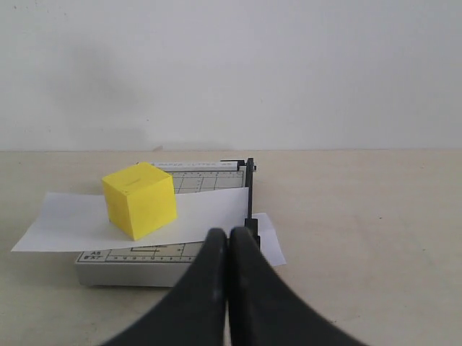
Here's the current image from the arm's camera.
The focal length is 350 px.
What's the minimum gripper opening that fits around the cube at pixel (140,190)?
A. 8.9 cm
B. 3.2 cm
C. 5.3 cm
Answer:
A. 8.9 cm
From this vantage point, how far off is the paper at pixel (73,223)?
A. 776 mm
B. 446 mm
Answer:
B. 446 mm
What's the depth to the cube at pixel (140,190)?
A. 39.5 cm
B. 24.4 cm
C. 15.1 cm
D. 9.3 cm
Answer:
A. 39.5 cm
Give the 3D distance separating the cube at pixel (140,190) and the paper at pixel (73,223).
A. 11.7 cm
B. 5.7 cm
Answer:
A. 11.7 cm
